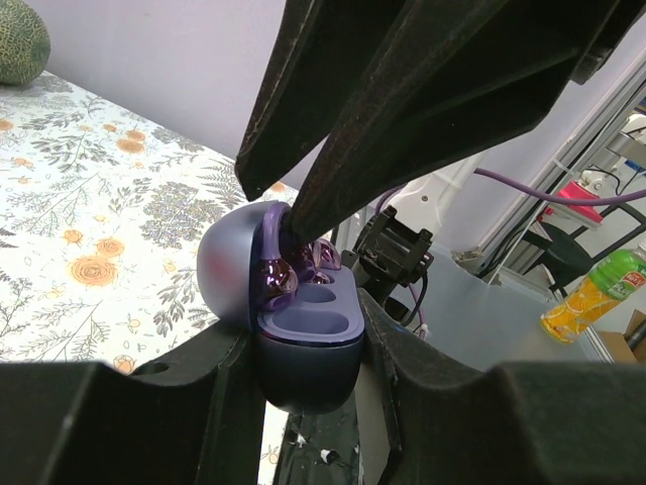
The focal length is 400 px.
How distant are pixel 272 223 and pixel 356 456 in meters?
0.339

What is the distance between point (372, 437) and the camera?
3.47 inches

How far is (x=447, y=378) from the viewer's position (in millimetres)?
66

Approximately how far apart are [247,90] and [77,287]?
0.457 meters

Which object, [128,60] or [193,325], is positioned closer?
[193,325]

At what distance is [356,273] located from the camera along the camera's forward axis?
503mm

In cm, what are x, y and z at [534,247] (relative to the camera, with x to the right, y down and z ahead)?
(58.4, 0.2, 104.7)

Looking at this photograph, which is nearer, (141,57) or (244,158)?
(244,158)

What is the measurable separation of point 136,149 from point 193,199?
0.446 feet

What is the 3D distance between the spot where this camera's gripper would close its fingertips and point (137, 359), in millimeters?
266

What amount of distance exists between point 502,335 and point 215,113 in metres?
0.627

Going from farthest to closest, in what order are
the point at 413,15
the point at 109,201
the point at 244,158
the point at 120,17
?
1. the point at 120,17
2. the point at 109,201
3. the point at 244,158
4. the point at 413,15

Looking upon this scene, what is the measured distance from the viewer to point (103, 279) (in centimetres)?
39.9

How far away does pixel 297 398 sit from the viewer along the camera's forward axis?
92 mm

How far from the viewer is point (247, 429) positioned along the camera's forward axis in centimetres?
9.2

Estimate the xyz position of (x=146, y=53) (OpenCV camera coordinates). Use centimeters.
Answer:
(-29.3, -33.6, 68.3)

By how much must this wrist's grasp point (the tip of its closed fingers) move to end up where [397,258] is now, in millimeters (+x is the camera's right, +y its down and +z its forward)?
(94, -4, 299)

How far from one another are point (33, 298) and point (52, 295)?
0.015 m

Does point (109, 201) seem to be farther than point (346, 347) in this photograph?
Yes

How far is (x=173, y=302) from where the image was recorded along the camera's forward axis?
413 mm

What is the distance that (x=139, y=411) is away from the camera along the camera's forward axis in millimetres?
43

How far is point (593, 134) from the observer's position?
0.629 meters

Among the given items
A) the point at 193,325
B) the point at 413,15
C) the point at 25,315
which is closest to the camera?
the point at 413,15

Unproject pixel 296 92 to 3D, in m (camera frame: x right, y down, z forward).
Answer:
(-0.005, -0.038, 0.098)

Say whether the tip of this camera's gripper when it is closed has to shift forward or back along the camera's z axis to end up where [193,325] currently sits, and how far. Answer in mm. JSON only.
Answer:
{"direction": "forward", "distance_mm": 252}

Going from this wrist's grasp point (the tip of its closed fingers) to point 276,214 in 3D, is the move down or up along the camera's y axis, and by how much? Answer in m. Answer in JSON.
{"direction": "up", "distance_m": 0.026}

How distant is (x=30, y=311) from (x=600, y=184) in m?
1.600
